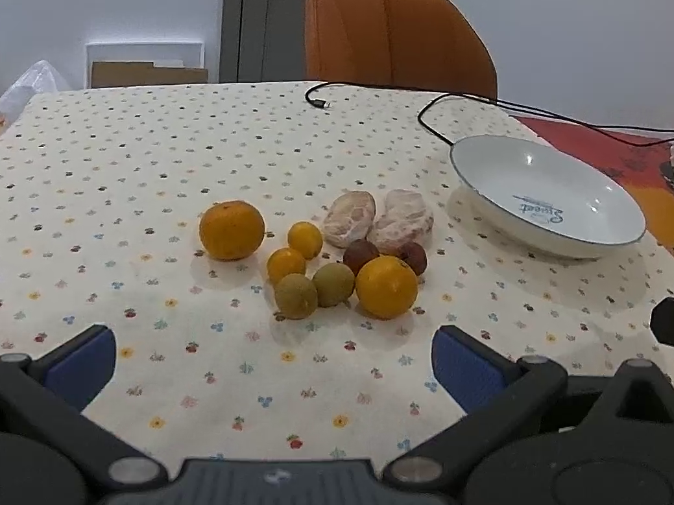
To grasp the smaller brownish-green fruit near x=333, y=281, the gripper must open about 2.5 centimeters.
The physical width of the big orange near x=233, y=228 comes out to 4.3 centimeters.
The dark brown fruit near x=362, y=246 has a depth from the camera of 32.2 centimeters.
The segment joining the dark brown fruit near x=362, y=246 and the smaller brownish-green fruit near x=333, y=281 has a length of 4.4 centimeters.
In this image, the depth of the big orange near x=233, y=228 is roughly 31.4 centimeters.
Ranking the white plate near x=532, y=190 and the smaller brownish-green fruit near x=333, y=281 by depth, the farther comes out as the white plate.
